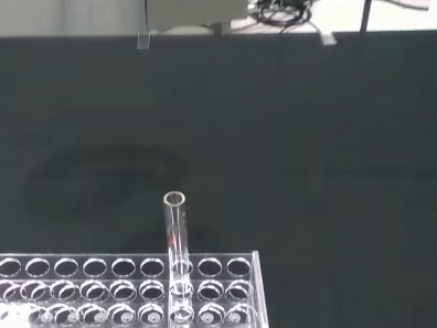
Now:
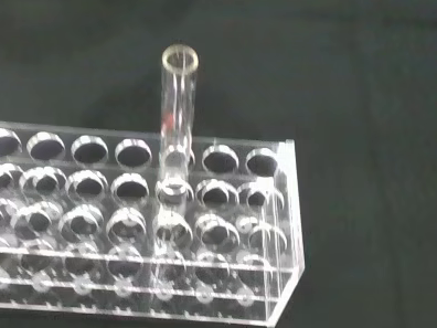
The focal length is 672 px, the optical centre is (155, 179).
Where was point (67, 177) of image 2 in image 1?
[110, 286]
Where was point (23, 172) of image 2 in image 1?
[81, 285]
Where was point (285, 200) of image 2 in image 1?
[255, 288]
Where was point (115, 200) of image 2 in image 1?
[142, 299]
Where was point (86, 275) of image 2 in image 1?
out of view
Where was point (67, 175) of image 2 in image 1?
[110, 284]
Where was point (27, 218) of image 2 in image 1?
[83, 316]
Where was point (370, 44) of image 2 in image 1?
[319, 189]
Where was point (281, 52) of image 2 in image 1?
[255, 199]
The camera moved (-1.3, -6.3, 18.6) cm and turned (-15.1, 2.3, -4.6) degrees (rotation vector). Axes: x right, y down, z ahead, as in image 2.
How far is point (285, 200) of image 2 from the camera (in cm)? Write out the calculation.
In image 1: (255, 288)
Lens distortion: small
With the camera's turn undone = (255, 288) rotated by (15.1, -2.3, 4.6) degrees = (225, 116)
Shift in y = 116 - 200 = -84 px
Pixels from centre = 116 - 179 = -63 px
Depth = (focal length · move down - pixels from centre · move ahead) / shift = (672 · (-6.3) - (-63) · 18.6) / (-84) = (-4233.6 - (-1171.8)) / (-84) = -3061.8 / (-84) = 36.5 cm
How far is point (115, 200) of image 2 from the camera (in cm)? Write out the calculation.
In image 1: (142, 299)
Lens distortion: small
With the camera's turn undone = (142, 299) rotated by (15.1, -2.3, 4.6) degrees = (113, 118)
Shift in y = 118 - 200 = -82 px
Pixels from centre = 118 - 179 = -61 px
Depth = (focal length · move down - pixels from centre · move ahead) / shift = (672 · (-6.3) - (-61) · 18.6) / (-82) = (-4233.6 - (-1134.6)) / (-82) = -3099 / (-82) = 37.8 cm
